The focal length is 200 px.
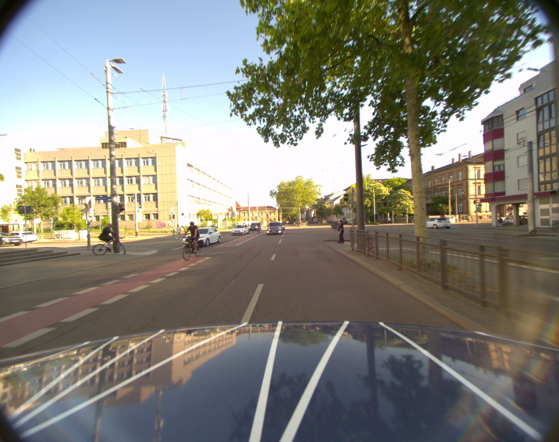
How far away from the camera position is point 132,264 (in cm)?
953

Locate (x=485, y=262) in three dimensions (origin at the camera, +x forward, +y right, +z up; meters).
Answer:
(7.93, 8.28, -1.57)

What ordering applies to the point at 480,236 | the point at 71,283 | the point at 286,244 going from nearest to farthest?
the point at 71,283 < the point at 286,244 < the point at 480,236

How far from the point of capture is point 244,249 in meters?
12.5

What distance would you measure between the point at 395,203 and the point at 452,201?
1554 cm

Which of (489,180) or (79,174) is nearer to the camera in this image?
(489,180)

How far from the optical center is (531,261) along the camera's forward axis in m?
7.75

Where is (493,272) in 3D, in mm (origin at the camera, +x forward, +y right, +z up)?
(2677, 2905, -673)

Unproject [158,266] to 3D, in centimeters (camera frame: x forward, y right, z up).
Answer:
(863, -538, -191)

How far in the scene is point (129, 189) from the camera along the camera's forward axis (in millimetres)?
50627

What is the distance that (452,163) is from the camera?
62323 millimetres

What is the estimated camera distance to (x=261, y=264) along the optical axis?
7.65 meters

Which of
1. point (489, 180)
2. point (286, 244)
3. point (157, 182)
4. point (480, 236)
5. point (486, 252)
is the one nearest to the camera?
point (486, 252)

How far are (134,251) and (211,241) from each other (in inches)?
206

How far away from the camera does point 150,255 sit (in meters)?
12.4

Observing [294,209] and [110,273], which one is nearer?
[110,273]

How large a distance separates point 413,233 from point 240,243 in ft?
41.8

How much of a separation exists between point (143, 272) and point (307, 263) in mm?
6552

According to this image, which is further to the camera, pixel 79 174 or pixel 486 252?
pixel 79 174

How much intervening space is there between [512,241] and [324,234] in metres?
16.3

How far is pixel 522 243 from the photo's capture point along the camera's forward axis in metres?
12.8

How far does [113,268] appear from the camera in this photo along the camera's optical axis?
8788mm

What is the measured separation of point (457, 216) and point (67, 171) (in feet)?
331
